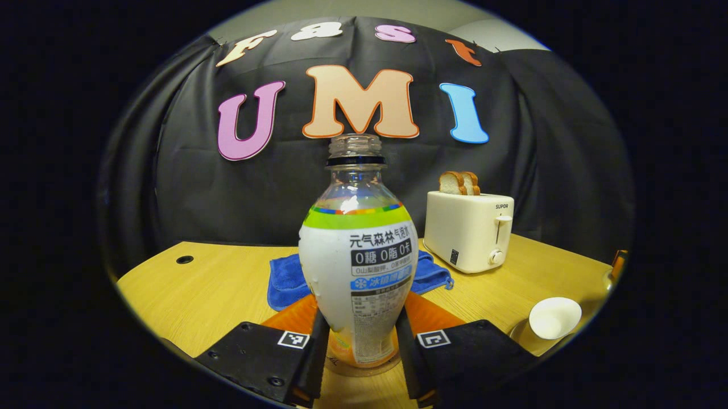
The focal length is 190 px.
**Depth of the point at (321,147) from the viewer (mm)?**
553mm

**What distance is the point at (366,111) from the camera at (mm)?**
568mm

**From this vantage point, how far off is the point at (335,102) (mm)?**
536mm

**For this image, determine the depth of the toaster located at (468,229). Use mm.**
301mm

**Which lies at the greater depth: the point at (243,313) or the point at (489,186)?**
the point at (489,186)

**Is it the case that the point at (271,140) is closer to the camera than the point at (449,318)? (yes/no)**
no

